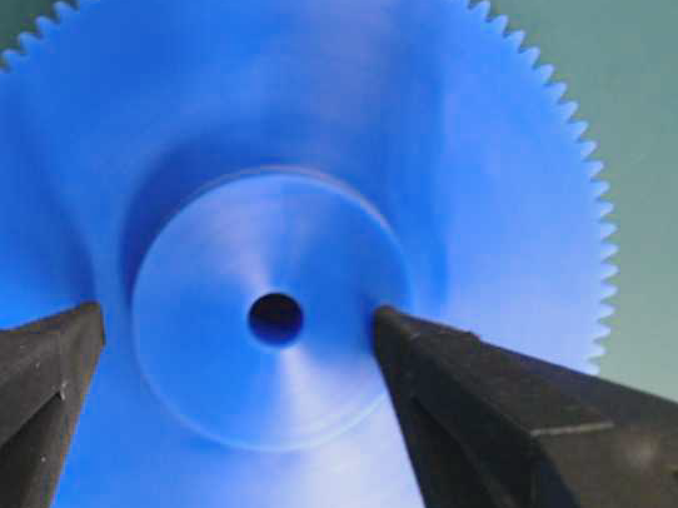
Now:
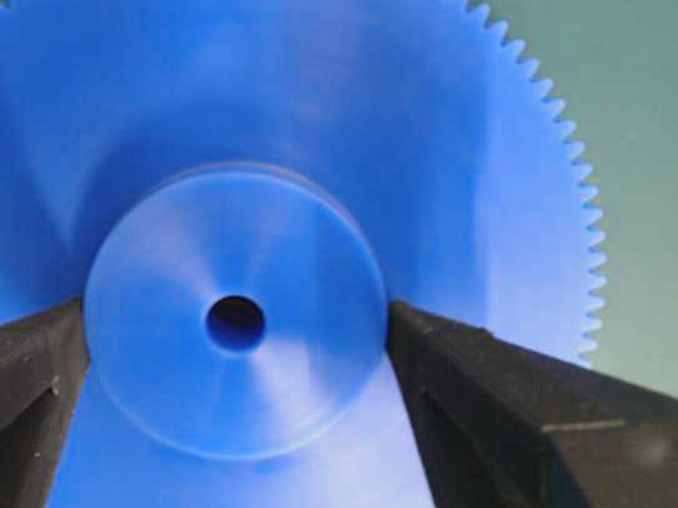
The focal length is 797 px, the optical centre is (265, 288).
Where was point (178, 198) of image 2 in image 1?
[226, 202]
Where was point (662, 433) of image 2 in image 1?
on the gripper
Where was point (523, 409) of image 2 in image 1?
on the gripper
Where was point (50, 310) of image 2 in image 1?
moved
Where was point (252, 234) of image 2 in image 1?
[292, 240]
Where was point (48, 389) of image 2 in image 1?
on the gripper
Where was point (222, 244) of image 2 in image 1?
[264, 248]
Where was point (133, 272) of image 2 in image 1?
[179, 270]
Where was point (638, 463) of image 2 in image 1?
on the gripper
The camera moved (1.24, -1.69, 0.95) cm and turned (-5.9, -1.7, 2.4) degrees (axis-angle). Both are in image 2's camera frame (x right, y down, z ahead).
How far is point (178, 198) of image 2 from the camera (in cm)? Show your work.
Same point in image 1: (226, 202)
Lens distortion: small
With the camera's turn undone = (226, 202) rotated by (5.9, 1.7, -2.4) degrees = (244, 119)
Shift in y = 119 - 198 = -79 px
Pixels from centre = 119 - 288 = -169 px
Depth = (focal length * move down - pixels from centre * move ahead) / shift = (797 * (-1.69) - (-169) * 0.95) / (-79) = (-1346.93 - (-160.55)) / (-79) = -1186.38 / (-79) = 15.0 cm
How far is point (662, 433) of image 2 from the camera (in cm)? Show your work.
Same point in image 1: it moves with the camera, so can't triangulate
Depth: about 9.2 cm
